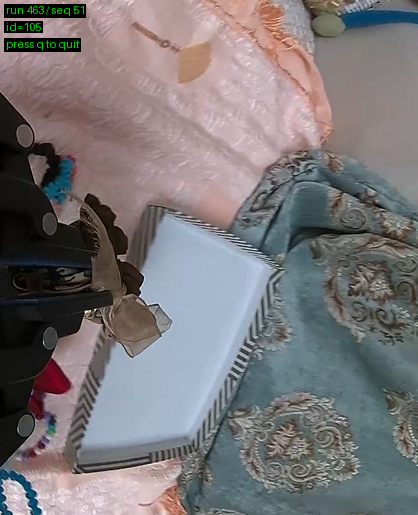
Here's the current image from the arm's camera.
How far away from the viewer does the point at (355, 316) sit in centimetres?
~37.2 cm.
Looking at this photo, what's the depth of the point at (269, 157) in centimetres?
~38.2 cm.
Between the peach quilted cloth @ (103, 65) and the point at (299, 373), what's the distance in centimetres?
~47.3 cm.
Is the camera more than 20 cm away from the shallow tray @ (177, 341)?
Yep.
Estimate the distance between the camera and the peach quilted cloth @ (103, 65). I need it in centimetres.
~19.0 cm.
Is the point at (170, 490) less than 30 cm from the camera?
Nope.
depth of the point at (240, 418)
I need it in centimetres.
~43.4 cm.
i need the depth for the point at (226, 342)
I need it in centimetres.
~41.5 cm.
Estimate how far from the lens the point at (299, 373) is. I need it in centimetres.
~41.2 cm.
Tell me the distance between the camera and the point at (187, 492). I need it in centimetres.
~45.9 cm.
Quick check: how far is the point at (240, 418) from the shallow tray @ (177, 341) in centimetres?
~21.7 cm.
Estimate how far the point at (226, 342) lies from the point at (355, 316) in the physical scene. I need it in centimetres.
~20.0 cm.
